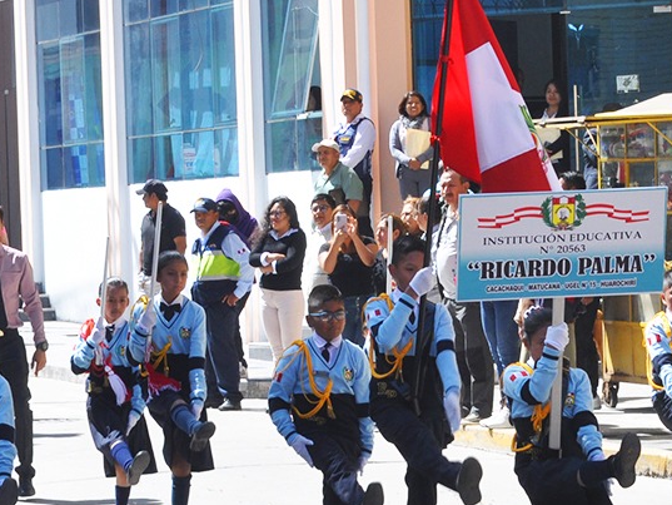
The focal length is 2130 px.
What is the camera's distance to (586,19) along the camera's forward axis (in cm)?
2333

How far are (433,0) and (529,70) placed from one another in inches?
53.6

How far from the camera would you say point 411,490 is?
9934mm

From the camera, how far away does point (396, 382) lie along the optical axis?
10333 mm

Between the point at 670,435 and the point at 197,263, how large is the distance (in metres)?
5.39

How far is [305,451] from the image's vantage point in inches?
402

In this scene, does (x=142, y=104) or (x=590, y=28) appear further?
(x=142, y=104)

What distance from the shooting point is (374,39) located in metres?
23.6

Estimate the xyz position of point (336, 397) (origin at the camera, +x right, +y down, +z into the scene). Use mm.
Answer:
(0, 698, 10263)

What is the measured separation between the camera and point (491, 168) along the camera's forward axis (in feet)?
37.0

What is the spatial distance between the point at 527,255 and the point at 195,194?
17787mm

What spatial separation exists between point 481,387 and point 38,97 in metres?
15.7

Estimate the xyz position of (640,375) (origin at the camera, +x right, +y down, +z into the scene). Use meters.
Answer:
(2.48, 1.00, 17.31)

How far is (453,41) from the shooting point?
37.1 feet

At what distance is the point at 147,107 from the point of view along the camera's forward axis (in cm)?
2853

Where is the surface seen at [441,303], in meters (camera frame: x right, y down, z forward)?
(0.52, 0.25, 10.55)

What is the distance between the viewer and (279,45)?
83.4 ft

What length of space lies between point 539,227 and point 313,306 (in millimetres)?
1312

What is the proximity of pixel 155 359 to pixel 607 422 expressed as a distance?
219 inches

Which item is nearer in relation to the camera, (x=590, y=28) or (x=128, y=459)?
(x=128, y=459)

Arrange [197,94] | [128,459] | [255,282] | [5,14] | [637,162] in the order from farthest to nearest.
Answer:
[5,14], [197,94], [255,282], [637,162], [128,459]

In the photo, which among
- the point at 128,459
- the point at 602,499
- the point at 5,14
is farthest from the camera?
the point at 5,14
